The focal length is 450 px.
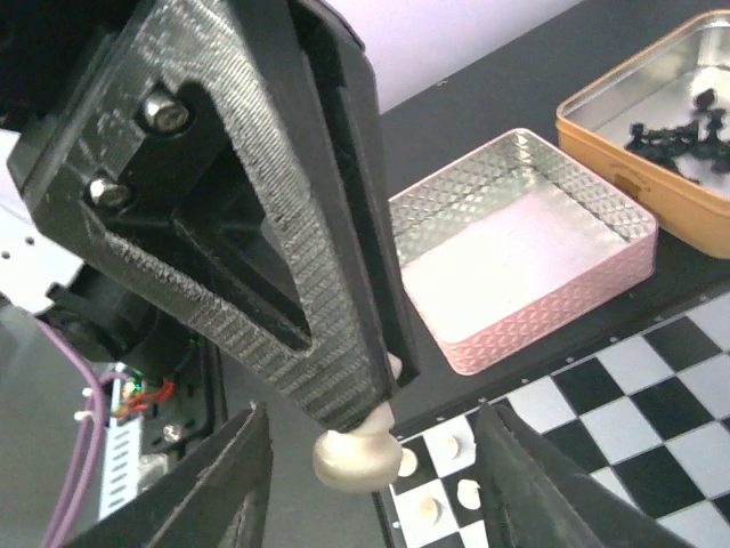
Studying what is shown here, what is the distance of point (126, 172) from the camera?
0.268 ft

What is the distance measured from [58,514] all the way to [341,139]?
0.472m

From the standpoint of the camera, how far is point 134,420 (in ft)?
1.443

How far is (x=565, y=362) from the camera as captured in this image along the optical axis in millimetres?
300

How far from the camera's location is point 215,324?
87 millimetres

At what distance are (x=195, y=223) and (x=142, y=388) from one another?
400 millimetres

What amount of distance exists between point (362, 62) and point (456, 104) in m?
0.504

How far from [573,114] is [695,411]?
0.274 m

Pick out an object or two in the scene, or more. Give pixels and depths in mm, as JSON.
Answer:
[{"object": "orange tin", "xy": [616, 160], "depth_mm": 353}]

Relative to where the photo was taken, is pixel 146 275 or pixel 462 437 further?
pixel 462 437

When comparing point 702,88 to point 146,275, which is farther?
point 702,88

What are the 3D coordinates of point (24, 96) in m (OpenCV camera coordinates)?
(-0.066, -0.035, 0.087)

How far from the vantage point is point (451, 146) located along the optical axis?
0.515 m

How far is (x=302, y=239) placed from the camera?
0.075 m

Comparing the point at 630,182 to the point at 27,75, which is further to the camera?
the point at 630,182

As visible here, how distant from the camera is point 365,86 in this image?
0.103m

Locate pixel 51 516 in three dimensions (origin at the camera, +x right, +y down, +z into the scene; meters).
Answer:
(-0.284, 0.222, 0.407)

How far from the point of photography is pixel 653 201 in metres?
0.342
